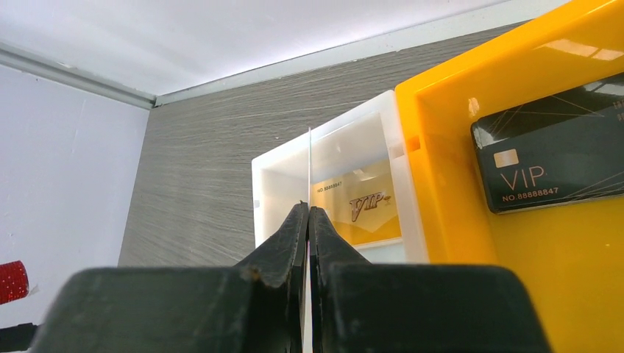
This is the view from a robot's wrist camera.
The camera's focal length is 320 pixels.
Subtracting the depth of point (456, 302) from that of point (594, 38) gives 9 centimeters.
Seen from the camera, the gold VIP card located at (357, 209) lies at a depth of 22 centimeters.
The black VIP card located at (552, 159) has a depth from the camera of 16 centimeters.
